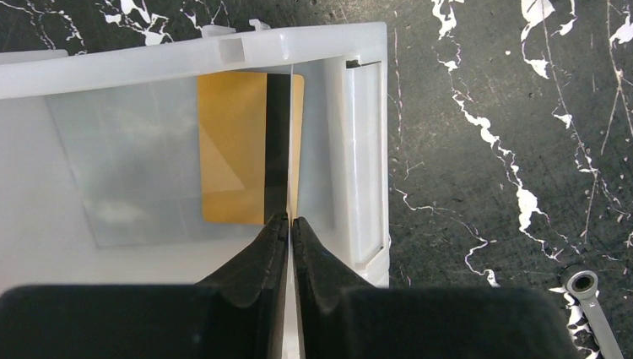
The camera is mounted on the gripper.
distance from camera to pixel 402,280: 9.3 inches.
pixel 169,264 depth estimate: 8.7 inches.
distance between pixel 436,45 and pixel 580,48: 2.8 inches.
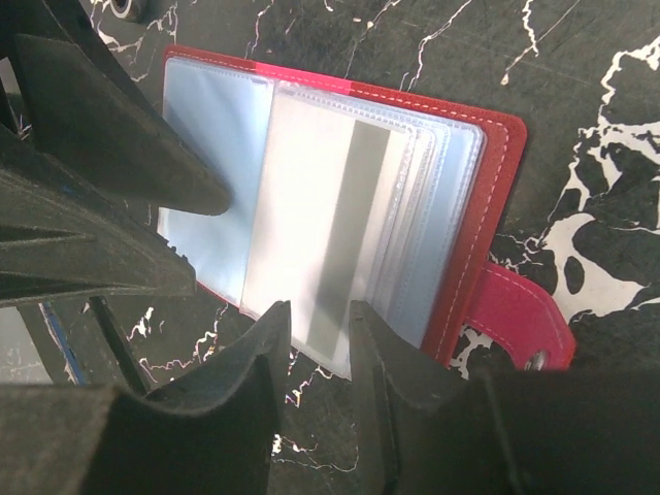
distance from camera to pixel 272,134: 6.4 inches.
pixel 265,136 depth estimate: 6.5 inches.
distance between pixel 94,373 and pixel 444,244: 12.0 inches.
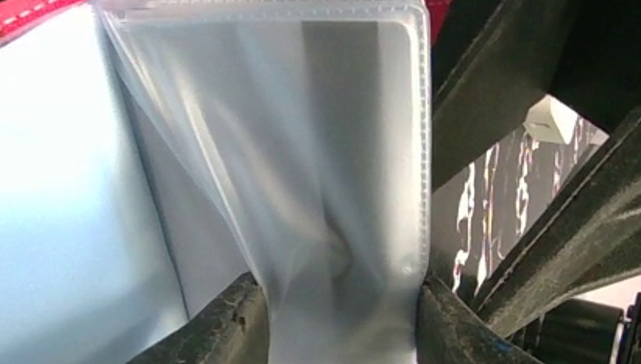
distance from camera to pixel 410,316: 5.4 inches.
pixel 66,256 depth estimate: 4.9 inches.
distance between pixel 574,344 and pixel 272,233: 14.9 inches.
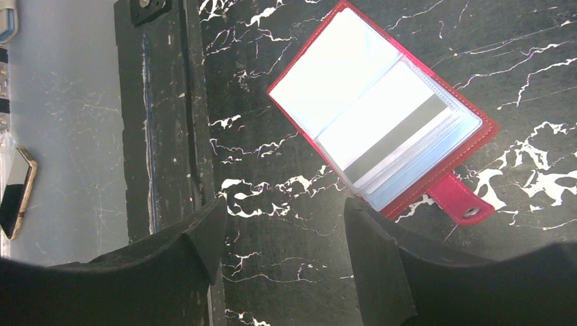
distance from camera to pixel 235,231: 11.8 inches.
pixel 66,229 depth estimate: 18.4 inches.
distance between pixel 235,231 and pixel 43,225: 16.8 inches.
